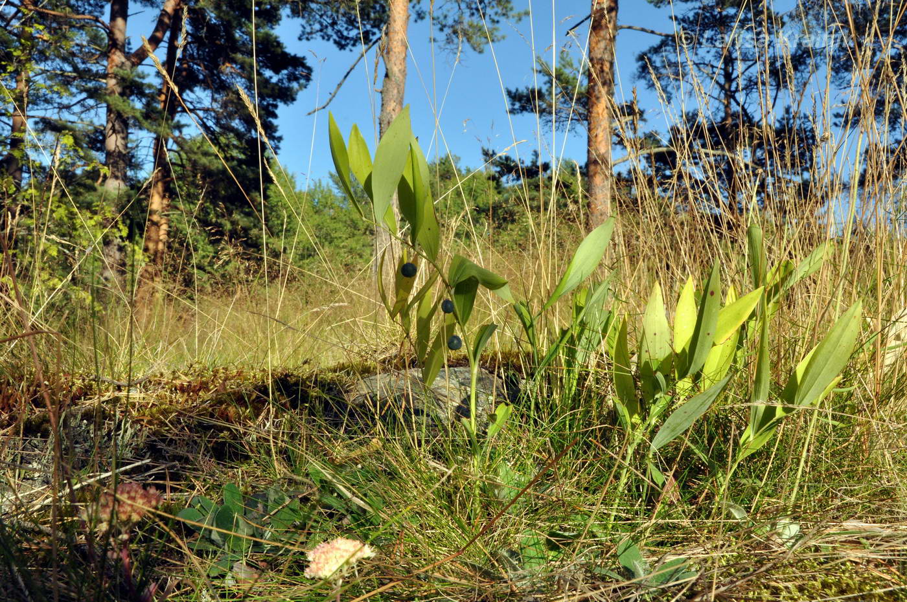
the small white flower seen at (x=335, y=558) z-depth ... 38.7 cm.
the pink flower seen at (x=122, y=507) z-depth ... 44.1 cm.
the broad green leaf seen at (x=761, y=379) z-depth ... 48.1 cm.
the surface at (x=479, y=503) z-depth ... 50.6 cm.
the solomon's seal plant seen at (x=440, y=270) z-depth ... 41.9 cm.
the surface at (x=644, y=488) z-depth ... 52.8 cm.
the surface at (x=447, y=516) camera distance ... 49.8 cm.
the pink flower seen at (x=122, y=507) distance from the solomon's seal plant seen at (x=440, y=270) ... 26.8 cm.
